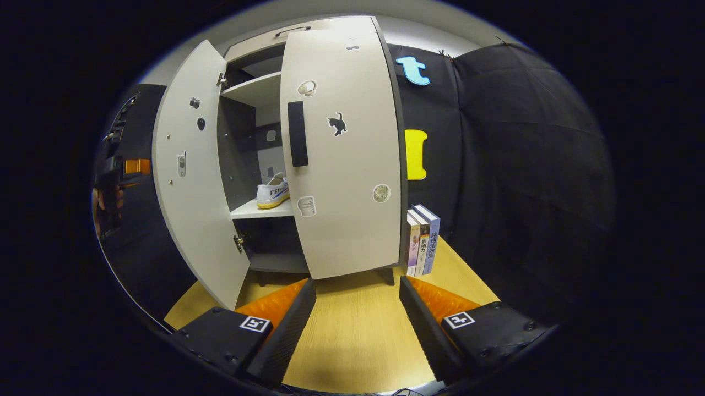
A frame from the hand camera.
What's the camera's distance to point (x=238, y=139)?
roughly 48.6cm
I'm trying to tell which is farther from the camera, the grey cabinet door at (x=297, y=133) or point (x=375, y=222).
point (x=375, y=222)
What's the range from the camera to point (x=308, y=179)?
roughly 36.5cm
Work out how far point (x=397, y=178) is from the camera's viewpoint.
roughly 40.6cm
Tell me the distance from the camera to point (x=248, y=203).
roughly 53.0cm
Please report the distance between the lens and point (x=257, y=257).
roughly 52.6cm
What's the camera's distance to point (x=464, y=267)?
roughly 56.2cm
